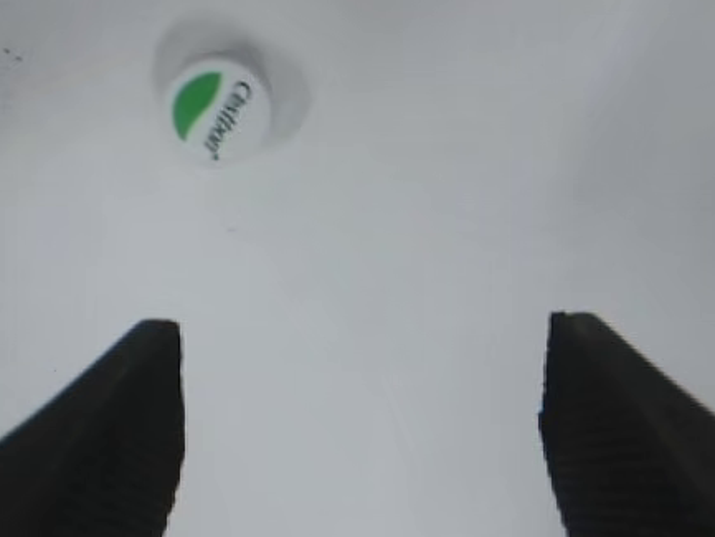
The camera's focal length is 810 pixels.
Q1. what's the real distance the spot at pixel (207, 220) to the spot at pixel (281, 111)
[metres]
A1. Close to 0.038 metres.

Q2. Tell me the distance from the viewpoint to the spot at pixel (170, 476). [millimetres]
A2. The camera is 116 millimetres from the spot at pixel (170, 476).

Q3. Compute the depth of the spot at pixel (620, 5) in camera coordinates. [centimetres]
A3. 22.2 centimetres.

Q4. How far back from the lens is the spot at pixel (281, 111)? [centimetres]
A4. About 22.6 centimetres from the camera.

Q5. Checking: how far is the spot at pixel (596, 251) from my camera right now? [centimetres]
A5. The spot at pixel (596, 251) sits about 24.7 centimetres away.

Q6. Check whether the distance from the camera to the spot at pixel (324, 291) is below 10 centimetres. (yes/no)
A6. no

